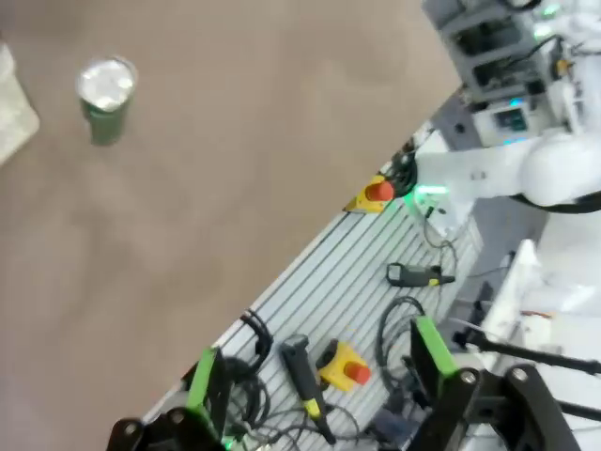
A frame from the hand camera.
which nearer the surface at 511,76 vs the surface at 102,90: The surface at 102,90
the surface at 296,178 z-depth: 494 millimeters
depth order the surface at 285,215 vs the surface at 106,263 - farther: The surface at 285,215
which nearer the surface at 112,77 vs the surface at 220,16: The surface at 112,77
